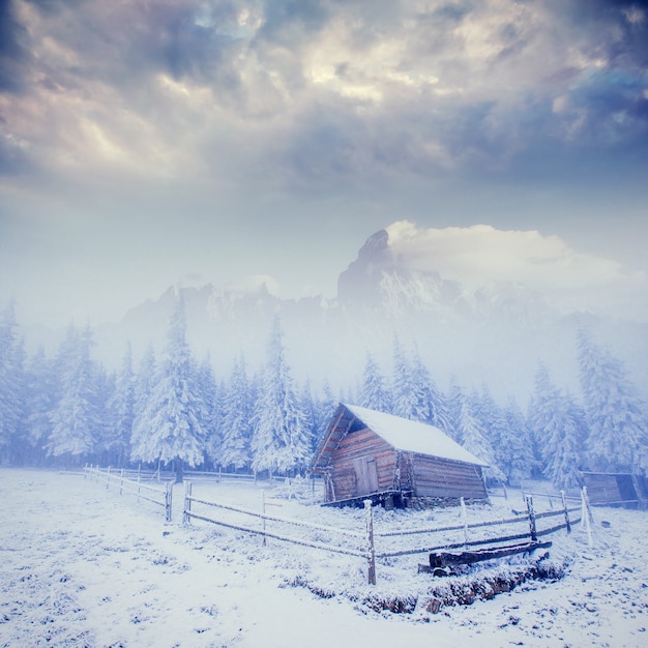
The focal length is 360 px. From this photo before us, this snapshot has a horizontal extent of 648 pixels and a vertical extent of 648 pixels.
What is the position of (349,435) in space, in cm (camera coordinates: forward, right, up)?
(2623, 184, -805)

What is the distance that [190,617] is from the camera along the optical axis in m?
7.40

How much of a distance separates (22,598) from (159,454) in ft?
99.4

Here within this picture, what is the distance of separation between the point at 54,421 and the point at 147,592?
44.6 m

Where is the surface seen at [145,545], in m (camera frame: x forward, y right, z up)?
(12.53, -6.17, -7.64)

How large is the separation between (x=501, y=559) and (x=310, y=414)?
4353 centimetres

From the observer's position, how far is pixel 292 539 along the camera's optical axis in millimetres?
11680

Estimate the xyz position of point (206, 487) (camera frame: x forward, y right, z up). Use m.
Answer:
(34.56, -11.20, -15.54)

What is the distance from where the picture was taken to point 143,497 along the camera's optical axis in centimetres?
2031

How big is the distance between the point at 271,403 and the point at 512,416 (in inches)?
1601

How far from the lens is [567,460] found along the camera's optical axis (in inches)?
1602

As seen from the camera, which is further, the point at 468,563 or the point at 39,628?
the point at 468,563

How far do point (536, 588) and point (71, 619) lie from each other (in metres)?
10.8

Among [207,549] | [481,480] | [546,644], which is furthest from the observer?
[481,480]

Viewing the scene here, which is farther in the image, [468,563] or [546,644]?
[468,563]

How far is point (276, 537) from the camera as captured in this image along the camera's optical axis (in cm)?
1204

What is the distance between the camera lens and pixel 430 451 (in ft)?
79.0

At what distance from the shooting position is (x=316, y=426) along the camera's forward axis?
54281mm

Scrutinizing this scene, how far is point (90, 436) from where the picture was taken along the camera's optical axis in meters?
44.0

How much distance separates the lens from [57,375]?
159ft

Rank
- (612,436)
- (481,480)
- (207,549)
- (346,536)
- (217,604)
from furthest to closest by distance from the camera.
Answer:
(612,436), (481,480), (346,536), (207,549), (217,604)

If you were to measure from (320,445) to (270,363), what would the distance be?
747 inches

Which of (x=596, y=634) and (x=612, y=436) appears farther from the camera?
(x=612, y=436)
